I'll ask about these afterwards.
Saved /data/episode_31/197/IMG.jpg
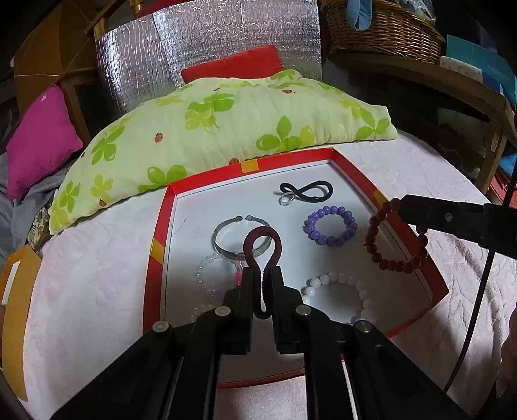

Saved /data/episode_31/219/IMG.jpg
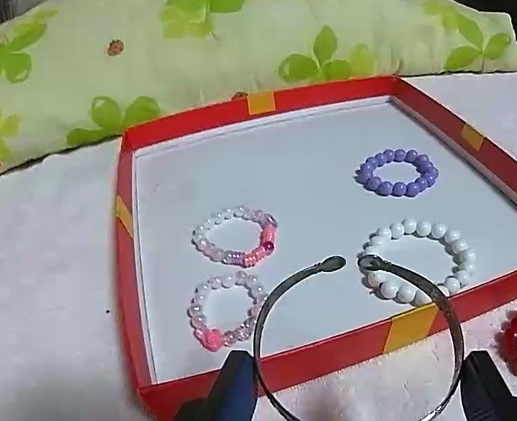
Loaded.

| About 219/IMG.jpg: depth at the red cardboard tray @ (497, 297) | 20.1 cm |
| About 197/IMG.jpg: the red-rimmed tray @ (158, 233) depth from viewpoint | 21.4 cm |
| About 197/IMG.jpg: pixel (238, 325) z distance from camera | 7.6 cm |
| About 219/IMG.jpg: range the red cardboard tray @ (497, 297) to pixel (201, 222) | 19.1 cm |
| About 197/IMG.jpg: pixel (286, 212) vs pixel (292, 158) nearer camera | pixel (286, 212) |
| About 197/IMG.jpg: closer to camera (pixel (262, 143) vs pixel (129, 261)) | pixel (129, 261) |
